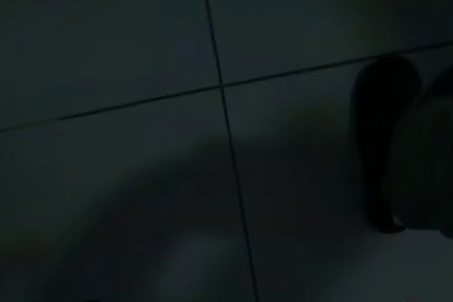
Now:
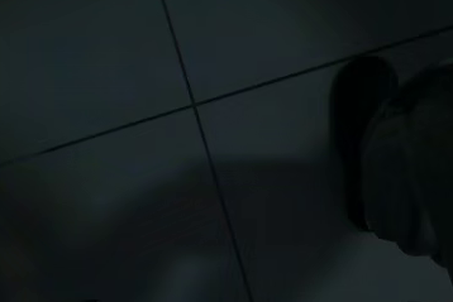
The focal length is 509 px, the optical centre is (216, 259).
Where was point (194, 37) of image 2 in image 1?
[227, 17]
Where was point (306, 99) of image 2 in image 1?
[333, 91]
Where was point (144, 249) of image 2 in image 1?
[153, 227]
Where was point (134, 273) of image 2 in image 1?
[140, 251]
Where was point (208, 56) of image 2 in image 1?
[239, 38]
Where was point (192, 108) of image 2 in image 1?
[220, 89]
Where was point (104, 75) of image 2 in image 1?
[132, 46]
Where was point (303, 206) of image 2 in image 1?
[317, 199]
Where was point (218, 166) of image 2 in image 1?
[237, 150]
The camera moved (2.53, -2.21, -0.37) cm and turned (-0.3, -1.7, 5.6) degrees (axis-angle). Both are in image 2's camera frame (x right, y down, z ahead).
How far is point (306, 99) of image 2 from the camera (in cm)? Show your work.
Same point in image 1: (333, 91)
Lens distortion: small
Without the rotation = (333, 91) rotated by (0.3, 1.7, -5.6) degrees = (332, 75)
Shift in x = 332 - 306 = 26 px
Pixels from centre = 332 - 216 = 116 px
Depth = (focal length · move right - pixels from centre · move ahead) / shift = (509 · 2.53 - 116 · (-0.37)) / 26 = (1287.77 - (-42.92)) / 26 = 1330.69 / 26 = 51.2 cm
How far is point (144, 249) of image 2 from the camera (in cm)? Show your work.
Same point in image 1: (153, 227)
Lens distortion: small
Without the rotation = (153, 227) rotated by (0.3, 1.7, -5.6) degrees = (165, 230)
Shift in x = 165 - 144 = 21 px
Pixels from centre = 165 - 216 = -51 px
Depth = (focal length · move right - pixels from centre · move ahead) / shift = (509 · 2.53 - (-51) · (-0.37)) / 21 = (1287.77 - 18.87) / 21 = 1268.9 / 21 = 60.4 cm
